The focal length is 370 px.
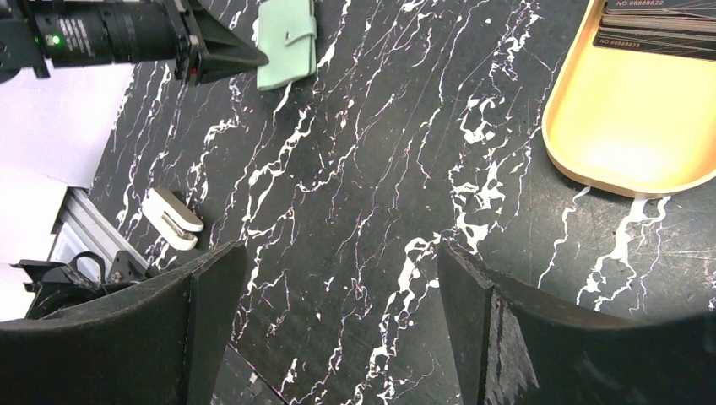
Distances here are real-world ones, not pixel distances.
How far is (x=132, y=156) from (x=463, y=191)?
516 millimetres

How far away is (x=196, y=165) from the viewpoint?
1.608 ft

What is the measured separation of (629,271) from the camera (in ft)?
0.815

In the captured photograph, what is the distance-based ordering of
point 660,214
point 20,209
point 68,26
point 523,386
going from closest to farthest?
point 523,386 < point 660,214 < point 68,26 < point 20,209

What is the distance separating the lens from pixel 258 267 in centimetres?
41.3

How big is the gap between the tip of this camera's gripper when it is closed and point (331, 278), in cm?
22.3

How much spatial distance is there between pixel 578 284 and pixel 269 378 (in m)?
0.310

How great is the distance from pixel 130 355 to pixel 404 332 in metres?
0.276

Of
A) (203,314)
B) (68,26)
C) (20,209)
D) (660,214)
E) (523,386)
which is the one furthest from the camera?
(20,209)

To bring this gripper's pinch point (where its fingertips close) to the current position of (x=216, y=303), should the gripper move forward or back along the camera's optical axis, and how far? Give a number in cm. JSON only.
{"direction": "back", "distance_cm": 3.4}

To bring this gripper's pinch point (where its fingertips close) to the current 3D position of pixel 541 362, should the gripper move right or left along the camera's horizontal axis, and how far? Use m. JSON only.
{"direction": "right", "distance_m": 0.041}

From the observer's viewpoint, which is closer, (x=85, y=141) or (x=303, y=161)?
(x=303, y=161)

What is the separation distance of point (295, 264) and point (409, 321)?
0.136 meters

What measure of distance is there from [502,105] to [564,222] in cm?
10.7

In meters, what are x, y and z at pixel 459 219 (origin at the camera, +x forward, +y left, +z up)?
(0.309, -0.085, -0.011)

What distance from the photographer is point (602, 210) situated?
0.853 feet

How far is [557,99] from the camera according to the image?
0.262 metres

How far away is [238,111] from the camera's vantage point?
1.514ft

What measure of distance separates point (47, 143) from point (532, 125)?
71.9 cm

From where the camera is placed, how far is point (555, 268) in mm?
271

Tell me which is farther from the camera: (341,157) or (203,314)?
(341,157)

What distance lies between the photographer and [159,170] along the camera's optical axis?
1.740 ft

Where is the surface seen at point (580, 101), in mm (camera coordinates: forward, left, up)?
(271, -166, 78)

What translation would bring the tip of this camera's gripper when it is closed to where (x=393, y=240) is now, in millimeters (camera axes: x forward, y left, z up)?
(188, -39, -14)

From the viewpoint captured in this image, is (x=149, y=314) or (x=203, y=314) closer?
(x=149, y=314)

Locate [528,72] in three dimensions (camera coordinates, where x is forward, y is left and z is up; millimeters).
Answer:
(296, -139, 109)

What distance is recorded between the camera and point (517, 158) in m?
0.292
